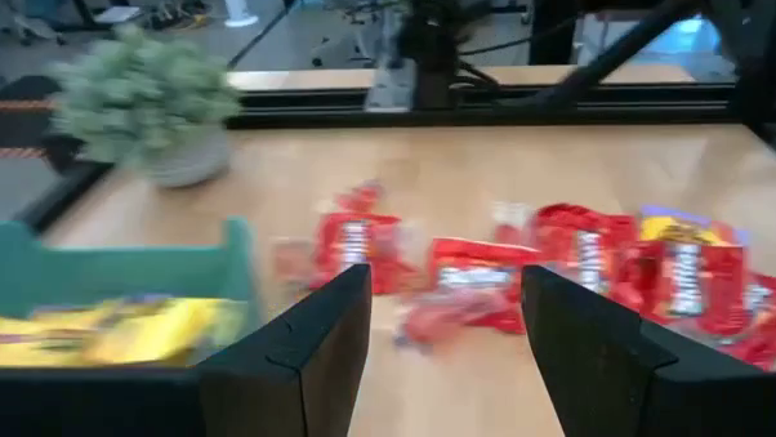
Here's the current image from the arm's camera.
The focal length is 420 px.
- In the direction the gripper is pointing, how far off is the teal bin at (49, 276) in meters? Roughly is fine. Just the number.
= 0.16
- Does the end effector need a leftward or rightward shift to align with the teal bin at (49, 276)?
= left
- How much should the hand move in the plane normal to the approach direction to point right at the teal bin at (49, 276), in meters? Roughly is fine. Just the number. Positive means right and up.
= [-0.27, -0.09]
